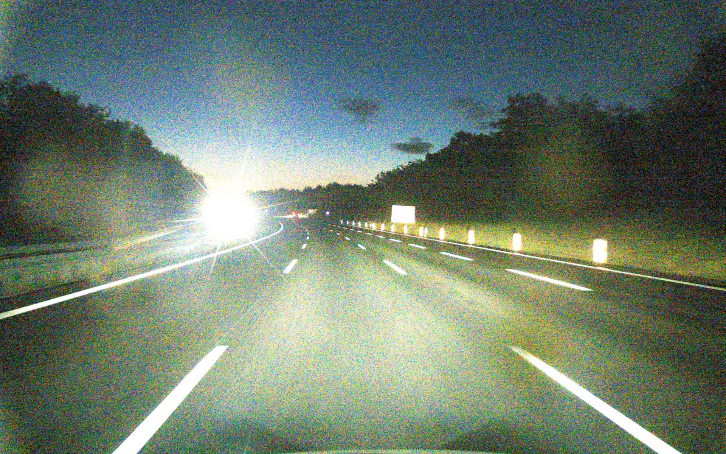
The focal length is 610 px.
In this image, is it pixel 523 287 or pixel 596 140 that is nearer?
pixel 523 287

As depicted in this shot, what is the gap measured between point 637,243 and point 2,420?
95.5ft

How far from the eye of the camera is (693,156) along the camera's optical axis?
26911 millimetres

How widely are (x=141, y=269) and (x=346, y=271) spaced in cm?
663

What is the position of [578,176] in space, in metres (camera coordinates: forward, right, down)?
(41.66, 14.31, -3.08)

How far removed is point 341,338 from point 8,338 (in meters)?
4.33

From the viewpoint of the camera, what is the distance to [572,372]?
627 cm

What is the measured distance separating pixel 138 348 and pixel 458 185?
62315 millimetres

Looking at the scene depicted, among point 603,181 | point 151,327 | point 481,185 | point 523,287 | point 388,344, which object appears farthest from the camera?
point 481,185

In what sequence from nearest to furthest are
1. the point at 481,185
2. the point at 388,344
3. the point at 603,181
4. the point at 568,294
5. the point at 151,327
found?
the point at 388,344 < the point at 151,327 < the point at 568,294 < the point at 603,181 < the point at 481,185

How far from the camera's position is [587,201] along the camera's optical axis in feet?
138

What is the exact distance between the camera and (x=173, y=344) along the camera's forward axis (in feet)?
25.2

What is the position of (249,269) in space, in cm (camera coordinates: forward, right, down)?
(1996, -391, 143)

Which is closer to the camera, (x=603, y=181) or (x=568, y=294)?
(x=568, y=294)

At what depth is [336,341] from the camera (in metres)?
8.10

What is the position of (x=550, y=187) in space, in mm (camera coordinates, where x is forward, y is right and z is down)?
(41412, 12298, -2338)

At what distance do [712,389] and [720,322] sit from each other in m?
4.84

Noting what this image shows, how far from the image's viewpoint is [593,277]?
59.0ft

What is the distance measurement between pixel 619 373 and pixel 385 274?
12.1 meters

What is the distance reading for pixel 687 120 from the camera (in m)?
31.1

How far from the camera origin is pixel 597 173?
38186 millimetres

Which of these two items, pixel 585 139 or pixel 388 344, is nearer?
pixel 388 344

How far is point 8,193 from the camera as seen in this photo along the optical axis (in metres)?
57.8
